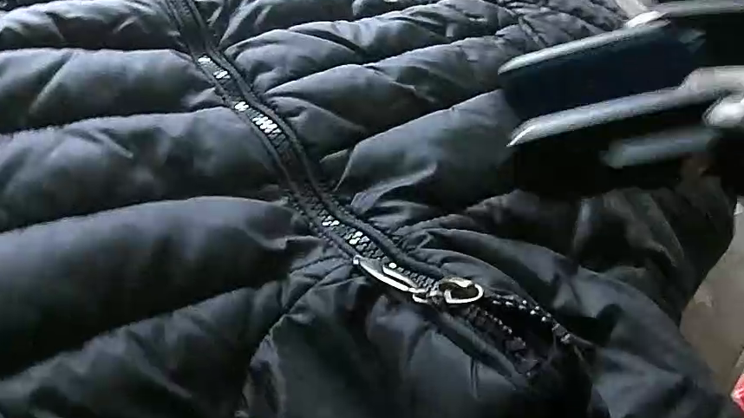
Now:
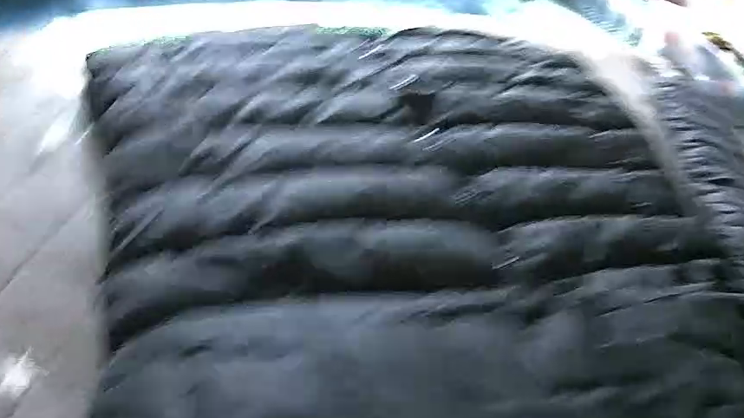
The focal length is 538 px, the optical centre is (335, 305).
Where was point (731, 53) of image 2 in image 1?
out of view
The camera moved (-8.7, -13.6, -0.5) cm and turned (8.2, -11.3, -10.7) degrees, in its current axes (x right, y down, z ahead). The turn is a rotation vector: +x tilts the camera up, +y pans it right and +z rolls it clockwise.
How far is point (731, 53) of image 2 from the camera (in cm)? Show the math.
Same point in image 1: out of view, so can't triangulate
Depth by eye: about 129.6 cm
